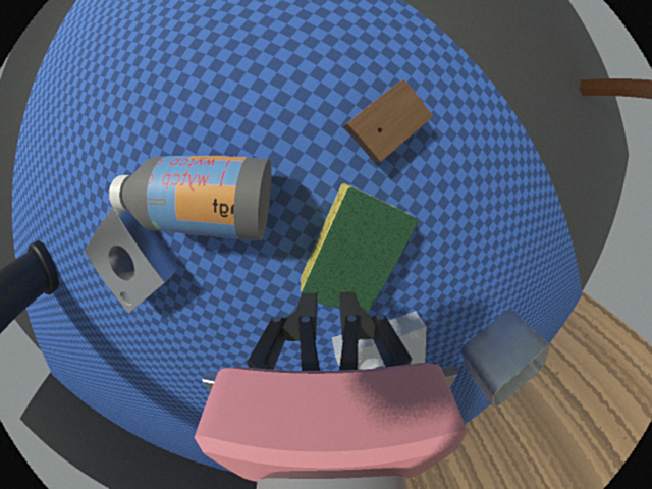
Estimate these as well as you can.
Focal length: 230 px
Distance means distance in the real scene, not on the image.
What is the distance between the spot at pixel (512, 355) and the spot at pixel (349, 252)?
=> 0.289 metres
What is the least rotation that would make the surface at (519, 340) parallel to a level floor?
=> 90 degrees
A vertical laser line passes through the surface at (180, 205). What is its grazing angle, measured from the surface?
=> 87 degrees
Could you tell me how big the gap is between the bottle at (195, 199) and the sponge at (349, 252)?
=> 0.044 metres
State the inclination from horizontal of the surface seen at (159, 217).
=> 24 degrees
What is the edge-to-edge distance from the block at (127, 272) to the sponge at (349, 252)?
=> 0.124 metres
